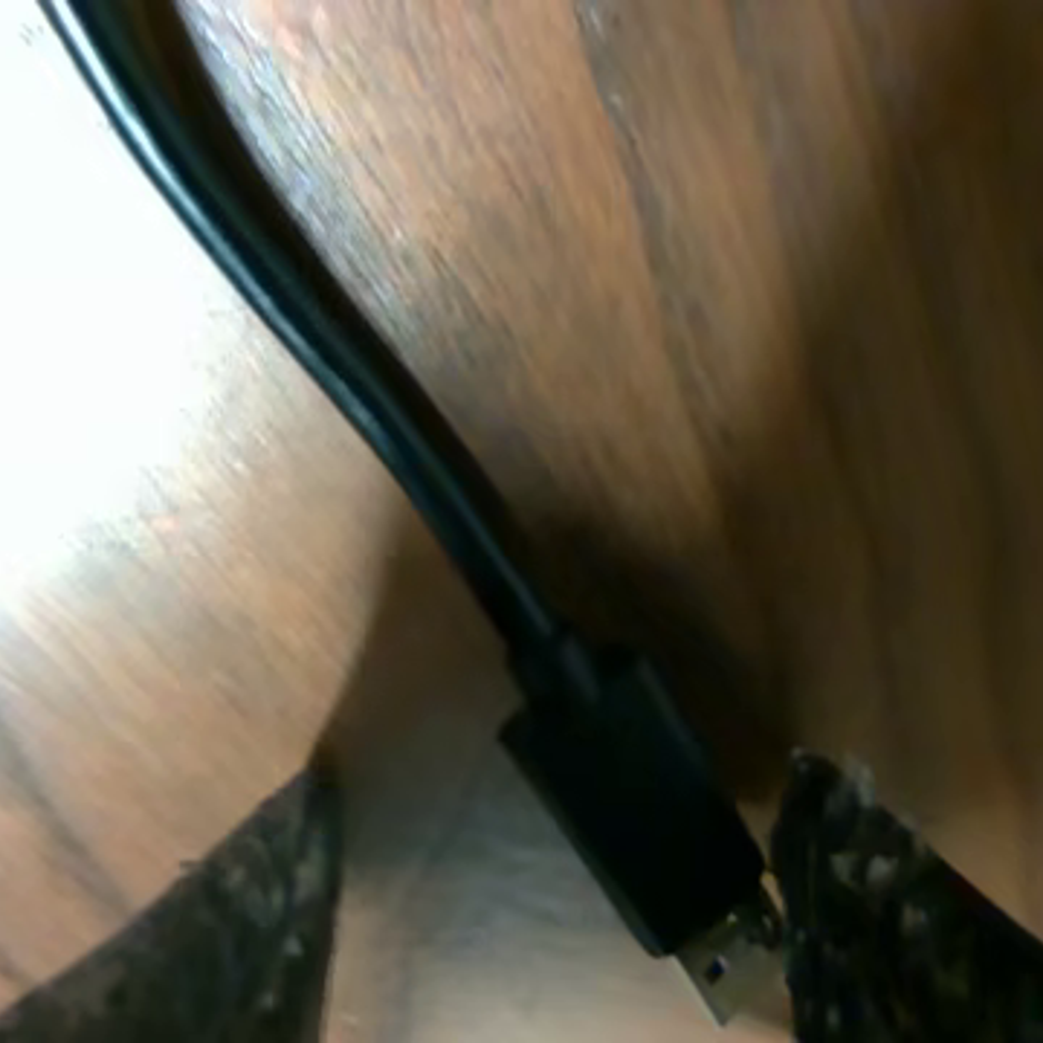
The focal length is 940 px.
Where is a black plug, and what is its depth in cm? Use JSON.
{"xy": [598, 737], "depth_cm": 8.0}
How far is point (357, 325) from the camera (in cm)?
7.3
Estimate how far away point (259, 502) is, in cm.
8.0
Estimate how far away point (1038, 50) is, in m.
0.069
